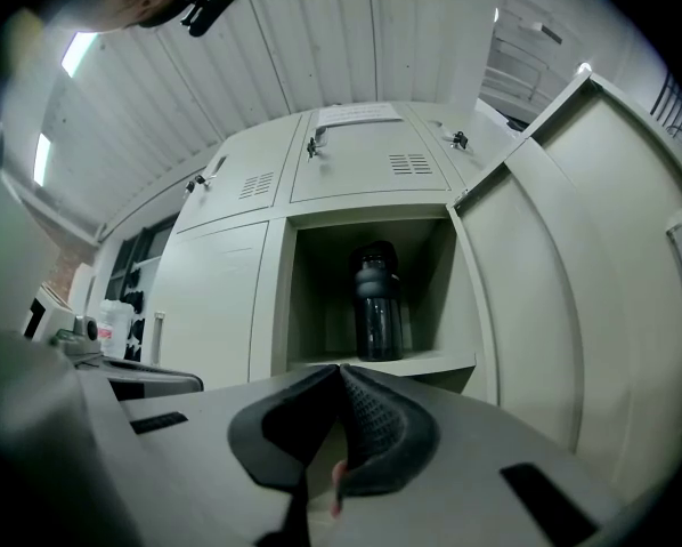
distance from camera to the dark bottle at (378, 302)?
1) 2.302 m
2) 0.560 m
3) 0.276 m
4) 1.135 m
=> 3
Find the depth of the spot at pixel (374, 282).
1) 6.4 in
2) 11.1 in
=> 2
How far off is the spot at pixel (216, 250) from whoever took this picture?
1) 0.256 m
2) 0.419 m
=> 1
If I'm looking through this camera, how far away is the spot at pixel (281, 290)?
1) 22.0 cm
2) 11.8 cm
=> 1
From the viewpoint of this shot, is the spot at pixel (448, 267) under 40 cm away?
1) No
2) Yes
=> 2
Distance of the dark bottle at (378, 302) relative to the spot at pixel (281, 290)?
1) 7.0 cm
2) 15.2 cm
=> 2
